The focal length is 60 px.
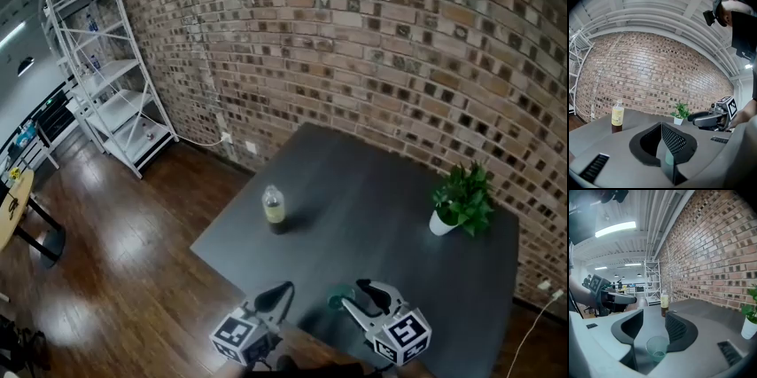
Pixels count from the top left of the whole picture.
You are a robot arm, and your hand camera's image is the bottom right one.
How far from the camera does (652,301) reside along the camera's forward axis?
2.186m

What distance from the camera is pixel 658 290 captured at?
230.2cm

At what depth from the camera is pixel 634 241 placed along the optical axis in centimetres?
189.7

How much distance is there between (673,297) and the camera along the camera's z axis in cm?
140.6

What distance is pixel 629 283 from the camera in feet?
13.522

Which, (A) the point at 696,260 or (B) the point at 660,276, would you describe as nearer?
(A) the point at 696,260

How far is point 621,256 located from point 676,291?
3.559 m

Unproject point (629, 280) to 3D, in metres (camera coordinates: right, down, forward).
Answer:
(-2.828, -0.323, 4.114)

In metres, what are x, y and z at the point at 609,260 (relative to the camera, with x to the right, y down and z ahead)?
(-3.253, -1.507, 2.252)

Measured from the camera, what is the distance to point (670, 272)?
1441 mm

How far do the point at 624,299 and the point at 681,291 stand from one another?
1.055 m

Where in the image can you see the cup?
[656,348]

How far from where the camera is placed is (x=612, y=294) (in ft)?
0.446

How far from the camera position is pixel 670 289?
1.513 metres

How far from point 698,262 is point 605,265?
19.690 feet

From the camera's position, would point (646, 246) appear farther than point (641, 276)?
No

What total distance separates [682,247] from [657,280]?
6.656 ft
